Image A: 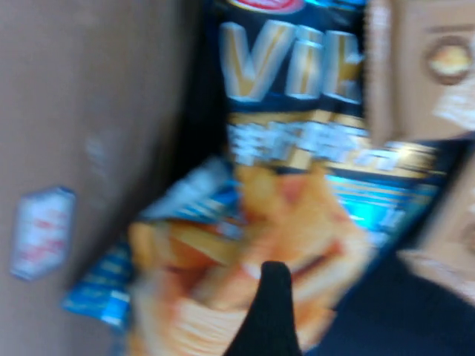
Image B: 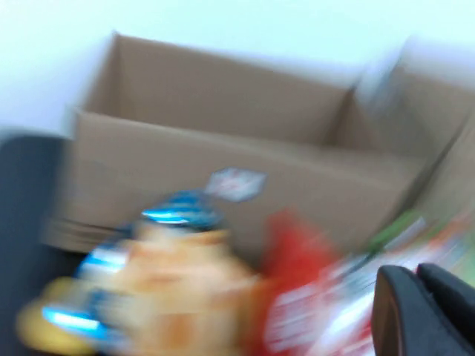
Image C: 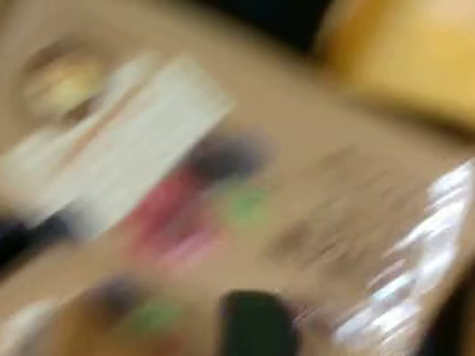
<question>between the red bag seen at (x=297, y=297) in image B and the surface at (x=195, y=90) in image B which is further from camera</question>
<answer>The surface at (x=195, y=90) in image B</answer>
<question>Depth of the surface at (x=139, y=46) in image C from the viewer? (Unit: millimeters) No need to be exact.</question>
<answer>226 millimeters</answer>
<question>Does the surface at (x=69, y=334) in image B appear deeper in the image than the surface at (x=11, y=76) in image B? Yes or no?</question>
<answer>No</answer>
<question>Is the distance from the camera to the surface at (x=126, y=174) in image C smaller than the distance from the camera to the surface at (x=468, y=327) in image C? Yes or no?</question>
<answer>Yes</answer>
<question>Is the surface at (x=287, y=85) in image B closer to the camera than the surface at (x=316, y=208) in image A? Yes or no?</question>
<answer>No</answer>
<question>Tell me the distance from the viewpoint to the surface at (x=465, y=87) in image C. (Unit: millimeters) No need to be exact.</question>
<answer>223 millimeters</answer>
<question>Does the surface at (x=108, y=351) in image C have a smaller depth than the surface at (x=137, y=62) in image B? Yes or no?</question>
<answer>Yes</answer>
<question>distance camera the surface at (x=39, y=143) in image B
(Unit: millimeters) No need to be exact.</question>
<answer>523 millimeters</answer>
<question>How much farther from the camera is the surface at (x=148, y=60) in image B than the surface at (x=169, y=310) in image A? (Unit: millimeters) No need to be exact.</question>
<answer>328 millimeters</answer>
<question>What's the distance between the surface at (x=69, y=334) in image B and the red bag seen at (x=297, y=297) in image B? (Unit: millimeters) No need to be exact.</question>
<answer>161 millimeters</answer>
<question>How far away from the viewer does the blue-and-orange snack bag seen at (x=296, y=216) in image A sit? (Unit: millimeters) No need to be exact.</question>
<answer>193 millimeters</answer>
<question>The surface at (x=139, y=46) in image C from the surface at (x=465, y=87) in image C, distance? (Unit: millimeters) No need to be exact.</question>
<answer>65 millimeters</answer>
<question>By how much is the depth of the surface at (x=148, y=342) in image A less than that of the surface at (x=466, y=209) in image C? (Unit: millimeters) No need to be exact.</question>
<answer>36 millimeters</answer>
